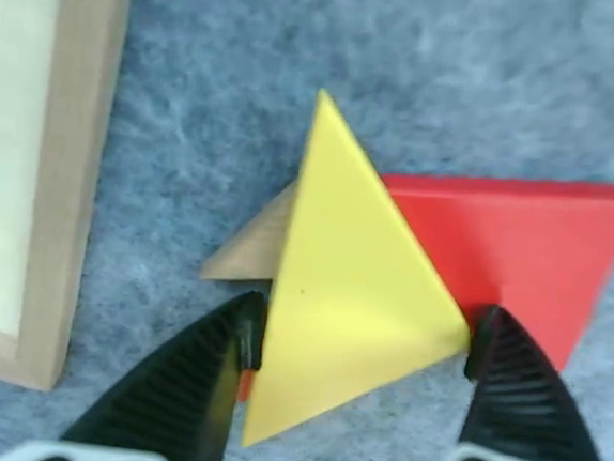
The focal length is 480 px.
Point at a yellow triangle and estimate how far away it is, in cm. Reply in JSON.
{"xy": [365, 314], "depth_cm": 10.7}
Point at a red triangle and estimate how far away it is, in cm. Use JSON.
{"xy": [527, 245], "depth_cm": 10.7}
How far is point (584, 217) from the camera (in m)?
0.10
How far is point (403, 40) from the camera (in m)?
0.10
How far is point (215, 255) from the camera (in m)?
0.12
